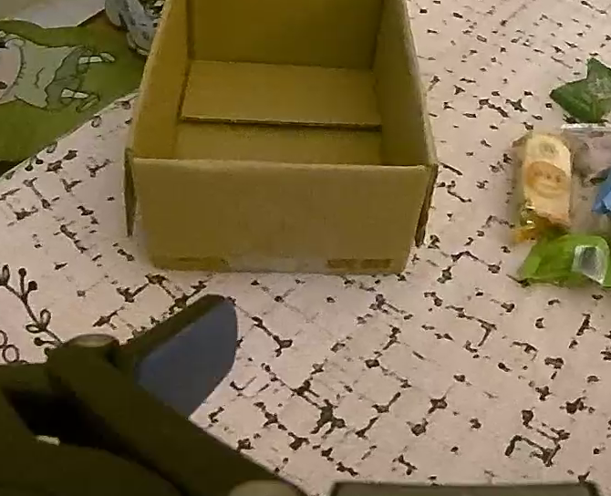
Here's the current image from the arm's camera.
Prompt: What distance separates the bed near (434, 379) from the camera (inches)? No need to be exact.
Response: Depth: 14 in.

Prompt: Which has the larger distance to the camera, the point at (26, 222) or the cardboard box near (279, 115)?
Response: Looks like the cardboard box near (279, 115).

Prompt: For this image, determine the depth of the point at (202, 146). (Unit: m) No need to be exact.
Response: Close to 0.45 m.

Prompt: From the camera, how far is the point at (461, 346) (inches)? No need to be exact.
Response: 15 in.

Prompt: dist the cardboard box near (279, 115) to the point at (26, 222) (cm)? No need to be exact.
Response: My estimate is 19 cm.

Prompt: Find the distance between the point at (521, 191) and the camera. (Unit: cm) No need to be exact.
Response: Its depth is about 42 cm.

